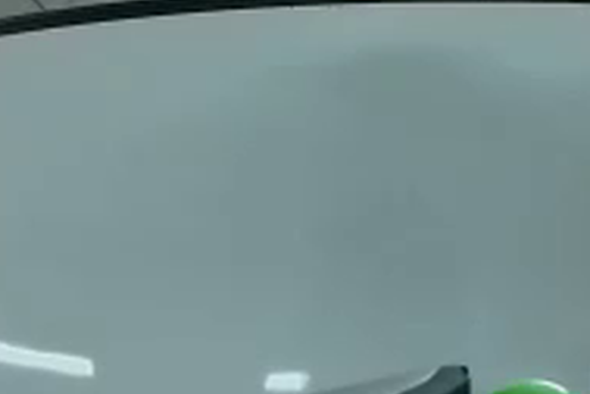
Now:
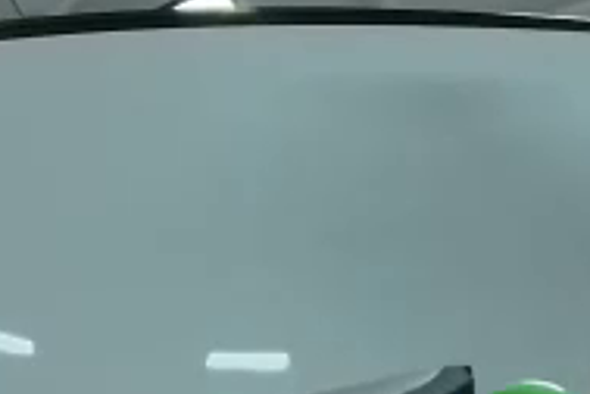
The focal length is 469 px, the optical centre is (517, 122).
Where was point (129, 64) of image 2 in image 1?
[127, 48]
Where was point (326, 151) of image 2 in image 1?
[322, 123]
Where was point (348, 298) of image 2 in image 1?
[327, 282]
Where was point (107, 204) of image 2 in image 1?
[77, 180]
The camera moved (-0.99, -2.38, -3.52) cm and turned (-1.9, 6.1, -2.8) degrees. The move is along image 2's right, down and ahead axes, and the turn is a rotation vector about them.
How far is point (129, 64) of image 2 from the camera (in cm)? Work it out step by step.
Same point in image 1: (127, 48)
Lens distortion: too large to triangulate
Depth by eye ≈ 21.7 cm
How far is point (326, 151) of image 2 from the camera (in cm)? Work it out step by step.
Same point in image 1: (322, 123)
Lens distortion: too large to triangulate
Depth by eye ≈ 21.0 cm
